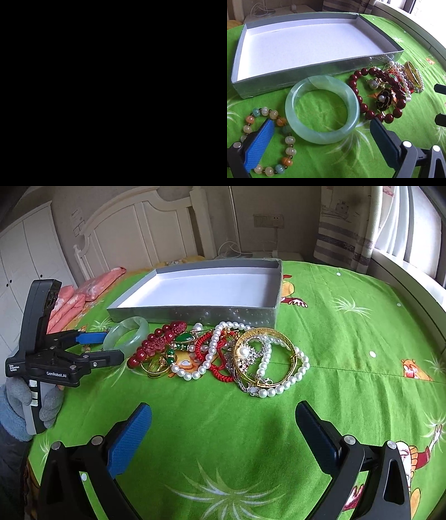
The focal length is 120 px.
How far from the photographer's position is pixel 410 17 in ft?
1.561

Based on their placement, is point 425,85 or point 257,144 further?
point 425,85

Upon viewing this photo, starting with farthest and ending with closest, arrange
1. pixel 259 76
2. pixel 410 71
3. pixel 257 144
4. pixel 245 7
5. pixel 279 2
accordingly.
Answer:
pixel 279 2, pixel 245 7, pixel 410 71, pixel 259 76, pixel 257 144

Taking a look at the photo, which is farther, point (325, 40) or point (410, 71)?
point (325, 40)

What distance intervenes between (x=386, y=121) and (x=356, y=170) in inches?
2.46

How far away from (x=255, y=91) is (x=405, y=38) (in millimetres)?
461

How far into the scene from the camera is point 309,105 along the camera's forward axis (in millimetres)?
134

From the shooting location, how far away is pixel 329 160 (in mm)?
102

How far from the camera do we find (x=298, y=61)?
0.170 metres

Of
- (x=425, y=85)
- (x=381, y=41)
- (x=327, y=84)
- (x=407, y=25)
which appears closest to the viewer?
(x=327, y=84)

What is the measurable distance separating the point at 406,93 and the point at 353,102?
4.32 inches

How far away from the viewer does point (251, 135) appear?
7.0cm

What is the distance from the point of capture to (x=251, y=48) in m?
0.166

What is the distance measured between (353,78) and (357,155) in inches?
3.92

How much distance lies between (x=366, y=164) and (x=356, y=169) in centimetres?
1.2

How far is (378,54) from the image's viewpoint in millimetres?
175

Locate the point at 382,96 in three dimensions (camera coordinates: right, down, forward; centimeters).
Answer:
(5.8, 1.0, 14.3)

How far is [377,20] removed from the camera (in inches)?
15.47

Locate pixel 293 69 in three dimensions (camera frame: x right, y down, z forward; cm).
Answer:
(-4.4, -2.1, 11.8)

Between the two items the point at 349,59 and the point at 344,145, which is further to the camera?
the point at 349,59

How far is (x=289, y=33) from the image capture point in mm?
212

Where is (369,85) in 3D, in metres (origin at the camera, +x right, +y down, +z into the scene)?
(0.047, -0.005, 0.169)

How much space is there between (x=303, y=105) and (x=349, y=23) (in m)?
0.267
